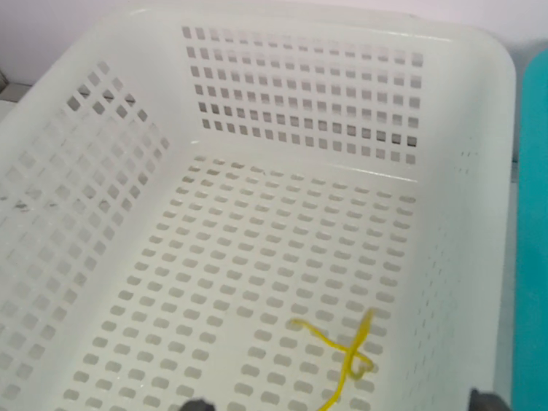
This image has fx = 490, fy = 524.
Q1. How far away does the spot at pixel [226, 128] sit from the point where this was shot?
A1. 0.370 m.

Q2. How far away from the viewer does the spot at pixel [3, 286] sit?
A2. 0.288 m.

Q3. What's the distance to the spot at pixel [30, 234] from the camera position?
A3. 0.297 m.

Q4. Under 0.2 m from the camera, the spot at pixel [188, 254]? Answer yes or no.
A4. No.

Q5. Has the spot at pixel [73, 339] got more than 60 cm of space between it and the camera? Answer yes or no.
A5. No.

